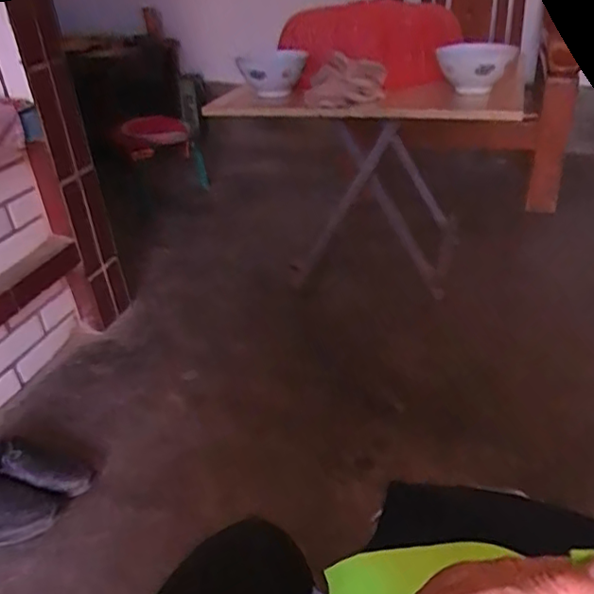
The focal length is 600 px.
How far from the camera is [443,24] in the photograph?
5.263 ft

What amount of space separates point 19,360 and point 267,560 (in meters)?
1.01

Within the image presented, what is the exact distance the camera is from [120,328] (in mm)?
1468

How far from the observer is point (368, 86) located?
48.09 inches

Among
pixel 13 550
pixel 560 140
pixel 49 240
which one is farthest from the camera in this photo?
pixel 560 140

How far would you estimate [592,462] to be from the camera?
1075 millimetres

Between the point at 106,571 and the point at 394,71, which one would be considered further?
the point at 394,71

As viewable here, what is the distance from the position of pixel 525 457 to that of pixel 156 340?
84.3 centimetres

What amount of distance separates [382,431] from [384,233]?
1.910 feet

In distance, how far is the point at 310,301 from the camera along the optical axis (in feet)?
5.08

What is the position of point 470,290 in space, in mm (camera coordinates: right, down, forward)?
(443, -16, 1529)

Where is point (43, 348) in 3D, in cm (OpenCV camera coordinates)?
(-58.5, 11.9, 138.1)

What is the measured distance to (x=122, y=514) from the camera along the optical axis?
1.05m

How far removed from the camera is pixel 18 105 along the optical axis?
49.74 inches

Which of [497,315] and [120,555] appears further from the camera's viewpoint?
[497,315]

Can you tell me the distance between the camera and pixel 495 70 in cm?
125.5

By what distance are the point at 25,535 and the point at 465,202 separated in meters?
1.64

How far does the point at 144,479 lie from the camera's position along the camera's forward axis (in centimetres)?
109.6

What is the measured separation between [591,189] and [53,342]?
1.59 m

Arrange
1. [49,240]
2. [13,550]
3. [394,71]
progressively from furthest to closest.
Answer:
[394,71] > [49,240] > [13,550]

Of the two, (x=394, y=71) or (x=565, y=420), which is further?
(x=394, y=71)

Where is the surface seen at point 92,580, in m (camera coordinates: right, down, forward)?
(-0.332, 0.459, 0.971)

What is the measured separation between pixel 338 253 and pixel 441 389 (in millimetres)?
502
